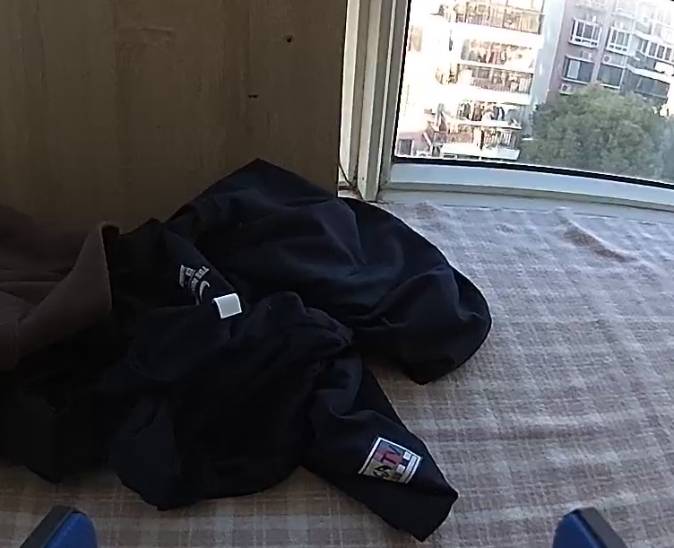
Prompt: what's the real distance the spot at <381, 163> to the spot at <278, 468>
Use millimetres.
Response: 401

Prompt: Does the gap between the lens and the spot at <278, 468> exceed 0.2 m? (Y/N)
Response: Y

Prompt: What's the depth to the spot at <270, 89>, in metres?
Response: 0.47

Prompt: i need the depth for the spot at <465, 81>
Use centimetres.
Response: 61

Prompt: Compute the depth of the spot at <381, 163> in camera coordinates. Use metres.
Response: 0.63

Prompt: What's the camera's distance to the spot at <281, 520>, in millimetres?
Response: 319

